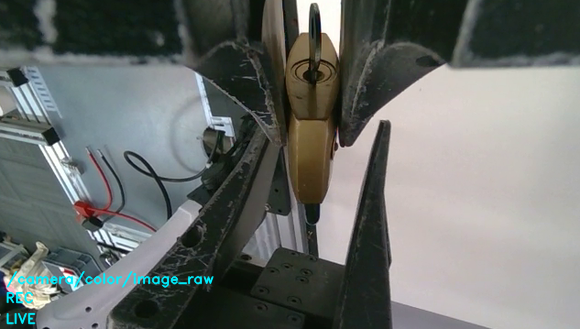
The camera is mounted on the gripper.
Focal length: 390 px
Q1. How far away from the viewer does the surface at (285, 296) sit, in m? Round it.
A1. 0.17 meters

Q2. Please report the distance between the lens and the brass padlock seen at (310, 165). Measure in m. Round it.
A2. 0.13 meters

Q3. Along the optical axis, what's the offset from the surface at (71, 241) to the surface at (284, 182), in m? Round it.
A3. -2.50 meters

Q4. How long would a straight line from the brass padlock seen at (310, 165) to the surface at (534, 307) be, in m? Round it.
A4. 0.55 meters

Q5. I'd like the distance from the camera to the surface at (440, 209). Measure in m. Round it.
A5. 0.50 meters

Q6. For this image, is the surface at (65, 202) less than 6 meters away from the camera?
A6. yes

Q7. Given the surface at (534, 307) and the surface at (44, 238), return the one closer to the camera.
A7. the surface at (534, 307)

